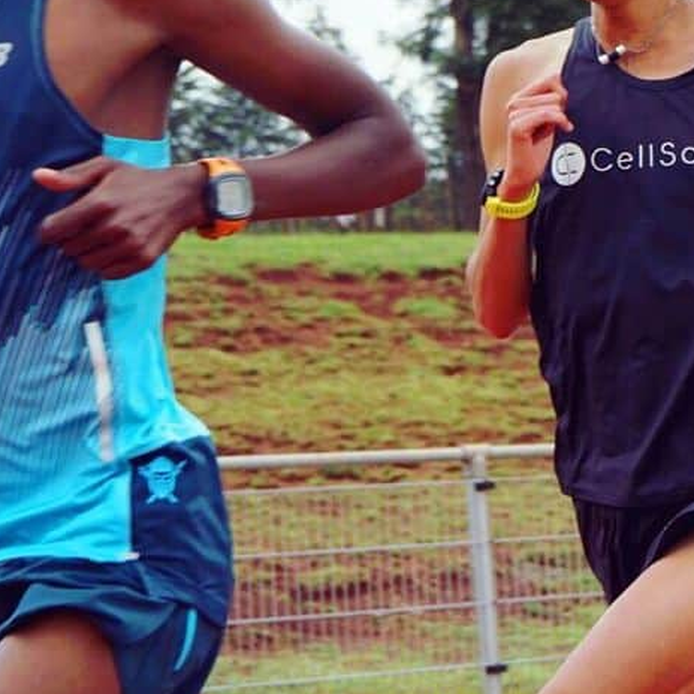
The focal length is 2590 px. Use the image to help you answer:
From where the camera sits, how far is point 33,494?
3.42m

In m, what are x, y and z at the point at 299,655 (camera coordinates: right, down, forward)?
(-0.19, 1.28, 10.90)

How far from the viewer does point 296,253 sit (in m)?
22.3

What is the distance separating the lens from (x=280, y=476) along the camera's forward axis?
50.0 ft

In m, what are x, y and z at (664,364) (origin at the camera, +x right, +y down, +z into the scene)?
(0.54, 0.03, 4.40)

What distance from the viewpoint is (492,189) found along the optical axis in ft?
14.9

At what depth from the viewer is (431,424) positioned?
19554 millimetres

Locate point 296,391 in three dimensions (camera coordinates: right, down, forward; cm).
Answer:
(-38, 33, 1957)

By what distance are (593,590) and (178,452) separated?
874cm

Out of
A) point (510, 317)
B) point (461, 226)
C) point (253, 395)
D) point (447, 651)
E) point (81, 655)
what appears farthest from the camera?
point (461, 226)

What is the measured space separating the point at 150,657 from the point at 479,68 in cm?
2312

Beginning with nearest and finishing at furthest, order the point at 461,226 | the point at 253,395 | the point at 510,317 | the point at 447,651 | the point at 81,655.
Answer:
1. the point at 81,655
2. the point at 510,317
3. the point at 447,651
4. the point at 253,395
5. the point at 461,226

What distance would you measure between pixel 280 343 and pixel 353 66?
16787 mm

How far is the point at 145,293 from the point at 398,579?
25.6 feet

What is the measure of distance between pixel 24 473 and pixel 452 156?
24.1 m

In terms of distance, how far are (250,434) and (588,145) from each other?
46.5 ft

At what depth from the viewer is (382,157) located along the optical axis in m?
3.64

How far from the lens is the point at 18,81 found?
11.4 ft

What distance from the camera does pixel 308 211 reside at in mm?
3653

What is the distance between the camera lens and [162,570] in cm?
341

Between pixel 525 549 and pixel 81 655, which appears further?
pixel 525 549

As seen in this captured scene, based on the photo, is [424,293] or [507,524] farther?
[424,293]

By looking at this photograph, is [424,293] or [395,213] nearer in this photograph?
[424,293]
